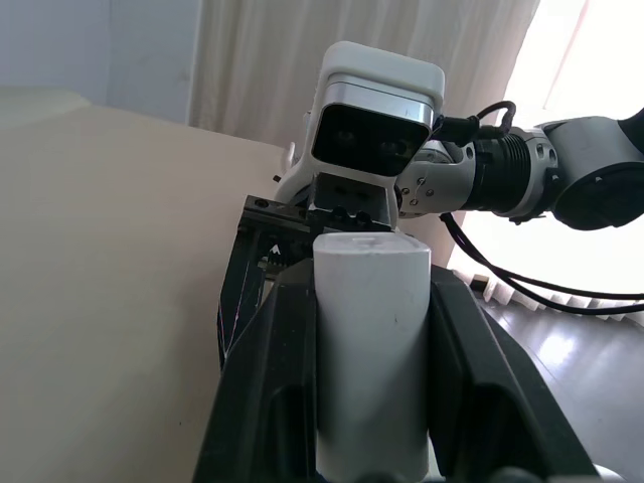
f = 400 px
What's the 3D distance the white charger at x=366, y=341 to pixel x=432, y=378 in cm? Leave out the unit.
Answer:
1.4
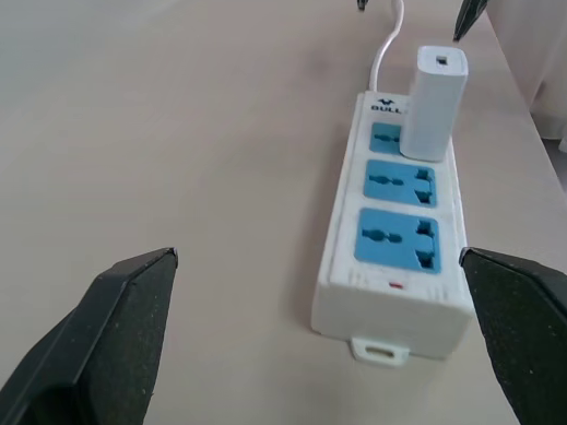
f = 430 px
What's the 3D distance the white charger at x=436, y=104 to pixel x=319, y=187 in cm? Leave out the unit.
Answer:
7.7
